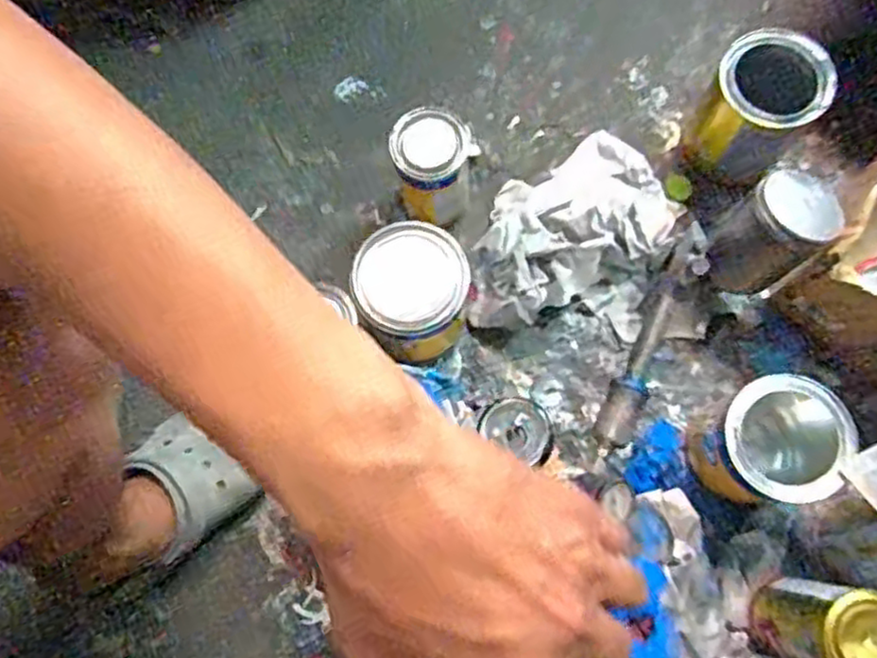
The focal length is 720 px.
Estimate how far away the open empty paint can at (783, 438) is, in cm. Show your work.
Edge pixels: (686, 438), (859, 438)
Physical span ~ 15.6 cm
Span in the image = 859 - 686 = 173 px
Distance from the camera = focal length * physical span / span in the image = 720 * 15.6 / 173 = 64.9 cm
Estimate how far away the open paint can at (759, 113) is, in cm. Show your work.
Edge pixels: (796, 32), (724, 180)
Physical span ~ 17.2 cm
Span in the image = sqrt((796 - 724)**2 + (180 - 32)**2) = 165 px
Distance from the camera = focal length * physical span / span in the image = 720 * 17.2 / 165 = 75.1 cm
